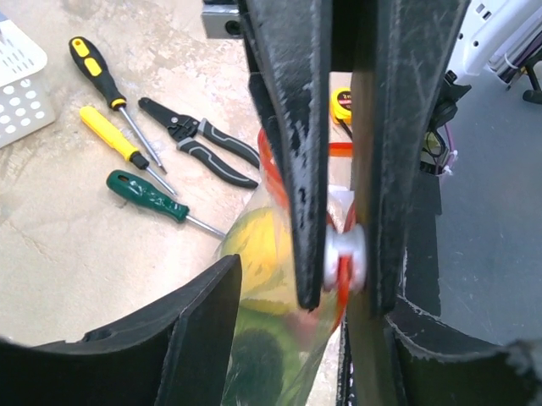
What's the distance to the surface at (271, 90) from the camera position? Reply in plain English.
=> It's roughly 69 mm from the lens.
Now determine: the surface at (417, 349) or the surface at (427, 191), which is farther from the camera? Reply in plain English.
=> The surface at (427, 191) lies farther out.
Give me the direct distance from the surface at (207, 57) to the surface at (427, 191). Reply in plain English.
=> It comes to 364 mm.
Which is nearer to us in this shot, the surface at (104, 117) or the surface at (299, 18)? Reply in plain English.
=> The surface at (299, 18) is nearer.
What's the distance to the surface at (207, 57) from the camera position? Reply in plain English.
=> About 526 mm.
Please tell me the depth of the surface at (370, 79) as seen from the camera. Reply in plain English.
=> About 72 mm.
